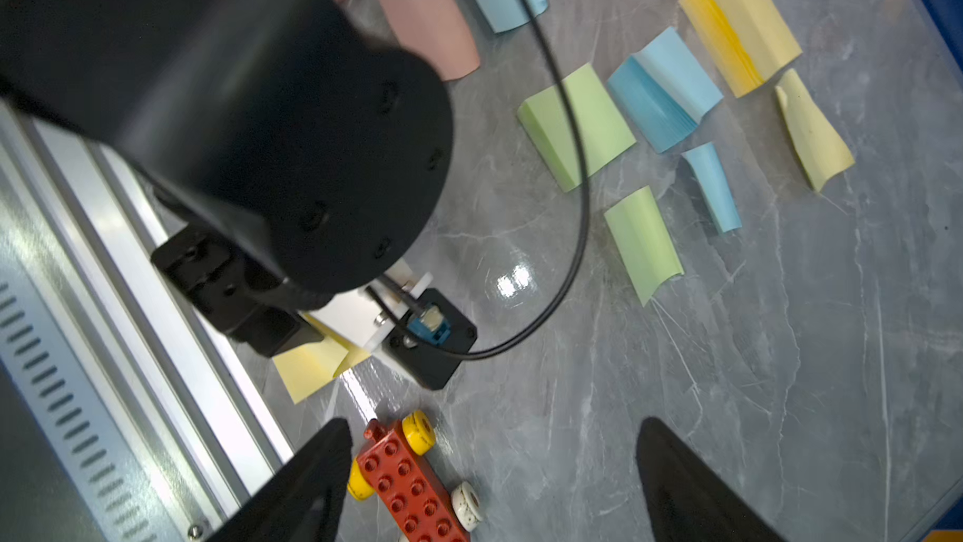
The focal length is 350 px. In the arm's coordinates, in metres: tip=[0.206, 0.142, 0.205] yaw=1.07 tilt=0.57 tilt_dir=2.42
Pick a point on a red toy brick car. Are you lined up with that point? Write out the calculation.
Red toy brick car: pixel (412, 490)
Spot straight below the gripper: (463, 325)
Error right in the image ~ -0.036 m
Error up in the image ~ -0.102 m
Image right, in the arm's axes = (cos(yaw), sin(yaw)) = (cos(1.07), sin(1.07)) = (0.480, 0.877)
Image up, in the arm's axes = (-sin(yaw), cos(yaw)) = (-0.877, 0.480)
Move = error right * image right + error up * image up = -0.036 * (0.480, 0.877) + (-0.102) * (-0.877, 0.480) = (0.072, -0.081) m
Target = tip + move = (0.206, 0.142) + (0.072, -0.081) = (0.278, 0.061) m
Distance to move = sqrt(0.072**2 + (-0.081)**2) = 0.108 m
Lined up (within 0.02 m)? 0.108 >= 0.02, so no
